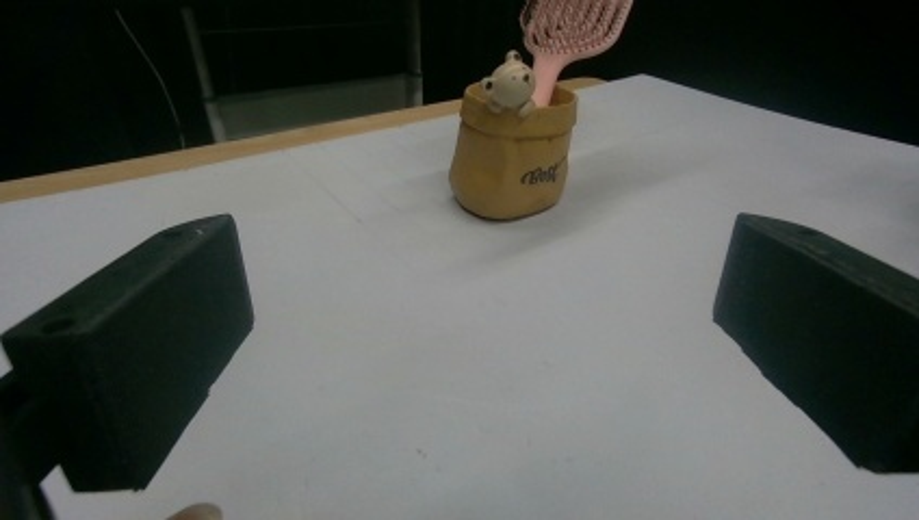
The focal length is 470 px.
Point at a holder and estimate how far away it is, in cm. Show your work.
Pixel: (514, 159)
Edge pixels: (458, 141), (566, 159)
Size in pixels = √((566 − 458)² + (159 − 141)²) = 109 px
Actual size ≈ 7.3 cm
Depth = focal length × actual size ÷ size in pixels = 470 × 7.3 ÷ 109 = 31.5 cm
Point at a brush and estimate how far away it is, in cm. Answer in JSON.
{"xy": [575, 29], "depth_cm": 33.0}
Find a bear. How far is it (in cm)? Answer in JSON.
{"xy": [510, 83], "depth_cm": 26.9}
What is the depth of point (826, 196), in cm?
38.0
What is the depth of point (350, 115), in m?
1.810
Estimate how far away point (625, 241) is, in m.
0.313
